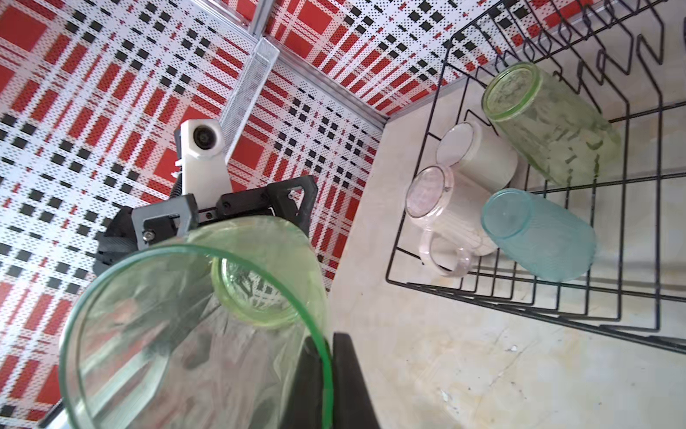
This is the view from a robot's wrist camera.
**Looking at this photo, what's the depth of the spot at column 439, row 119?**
approx. 26.5 inches

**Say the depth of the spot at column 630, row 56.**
approx. 14.8 inches

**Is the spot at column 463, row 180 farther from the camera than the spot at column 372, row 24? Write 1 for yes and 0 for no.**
0

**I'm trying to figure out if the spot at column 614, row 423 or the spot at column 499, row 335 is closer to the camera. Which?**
the spot at column 614, row 423

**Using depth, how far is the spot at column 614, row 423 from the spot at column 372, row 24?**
approx. 27.6 inches

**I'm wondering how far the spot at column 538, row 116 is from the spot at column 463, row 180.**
approx. 4.2 inches

